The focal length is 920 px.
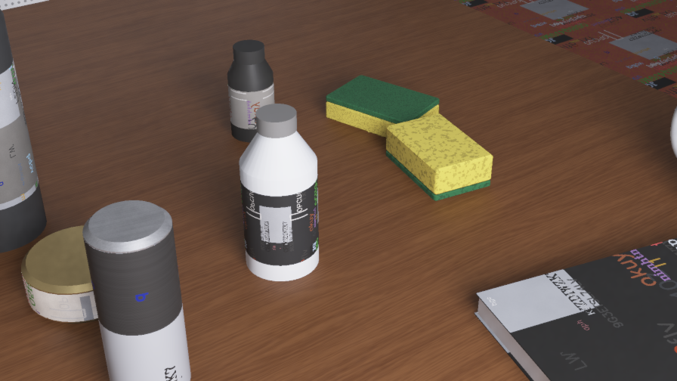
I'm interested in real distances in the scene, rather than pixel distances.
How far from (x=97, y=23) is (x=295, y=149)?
1.957ft

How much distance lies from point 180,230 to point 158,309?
22.1 centimetres

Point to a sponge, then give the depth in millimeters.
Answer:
(377, 104), 916 millimeters

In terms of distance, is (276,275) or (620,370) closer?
(620,370)

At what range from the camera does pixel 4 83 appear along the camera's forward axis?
2.274 ft

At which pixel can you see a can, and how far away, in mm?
[137,292], 545 mm

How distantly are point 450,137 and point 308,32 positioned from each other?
363 mm

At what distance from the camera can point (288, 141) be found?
0.669m

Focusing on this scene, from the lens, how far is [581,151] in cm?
88.6

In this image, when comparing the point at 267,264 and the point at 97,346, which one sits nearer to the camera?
the point at 97,346

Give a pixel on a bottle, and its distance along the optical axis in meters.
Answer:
(248, 88), 0.872 meters

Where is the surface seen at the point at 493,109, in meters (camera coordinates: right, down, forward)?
(0.162, -0.085, 0.963)

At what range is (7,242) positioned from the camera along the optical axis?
0.747 meters

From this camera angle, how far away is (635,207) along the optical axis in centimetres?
80.3

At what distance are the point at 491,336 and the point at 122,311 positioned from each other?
266 mm

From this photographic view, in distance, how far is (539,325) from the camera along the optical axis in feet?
2.101

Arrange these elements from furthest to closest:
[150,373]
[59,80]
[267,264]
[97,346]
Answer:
[59,80], [267,264], [97,346], [150,373]

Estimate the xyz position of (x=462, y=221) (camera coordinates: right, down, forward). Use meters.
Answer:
(0.106, 0.026, 0.786)

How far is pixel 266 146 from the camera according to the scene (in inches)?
26.30

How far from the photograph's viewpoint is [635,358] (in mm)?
612
